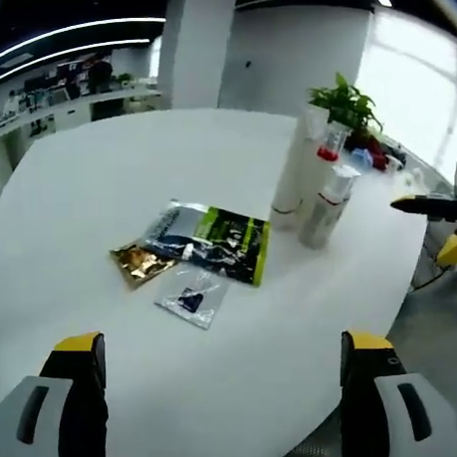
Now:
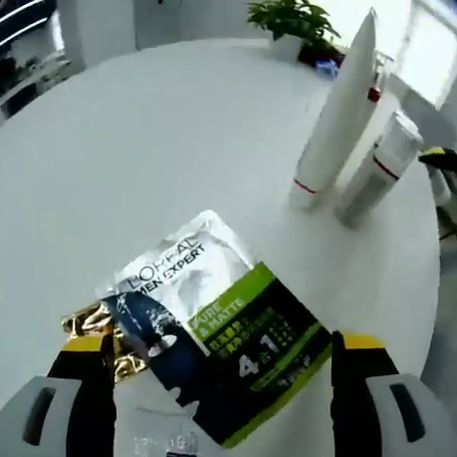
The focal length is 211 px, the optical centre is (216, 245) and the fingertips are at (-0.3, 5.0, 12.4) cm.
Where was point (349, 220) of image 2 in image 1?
[308, 240]
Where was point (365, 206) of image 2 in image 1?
[316, 228]
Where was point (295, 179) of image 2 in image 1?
[272, 206]
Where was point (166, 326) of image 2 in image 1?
[181, 239]
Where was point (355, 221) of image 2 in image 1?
[314, 243]
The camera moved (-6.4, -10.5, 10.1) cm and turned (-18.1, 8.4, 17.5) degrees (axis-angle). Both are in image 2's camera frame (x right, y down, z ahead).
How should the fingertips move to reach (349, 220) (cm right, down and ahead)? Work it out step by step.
In image 1: (308, 240)
Lens distortion: too large to triangulate
Depth by eye ≈ 18.1 cm
Right of the camera ≈ 13.4 cm
Down from the camera ≈ -2.5 cm
From the fingertips = (right, down, depth) − fingertips = (13.4, -2.5, 18.1) − (-0.3, 5.0, 12.4) = (13.7, -7.5, 5.7) cm
Would the fingertips close on that exact spot? no
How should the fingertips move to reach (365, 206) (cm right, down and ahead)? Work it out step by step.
In image 1: (316, 228)
Lens distortion: too large to triangulate
Depth by eye ≈ 15.4 cm
Right of the camera ≈ 13.5 cm
Down from the camera ≈ -3.5 cm
From the fingertips = (right, down, depth) − fingertips = (13.5, -3.5, 15.4) − (-0.3, 5.0, 12.4) = (13.8, -8.5, 3.0) cm
Would the fingertips close on that exact spot? no
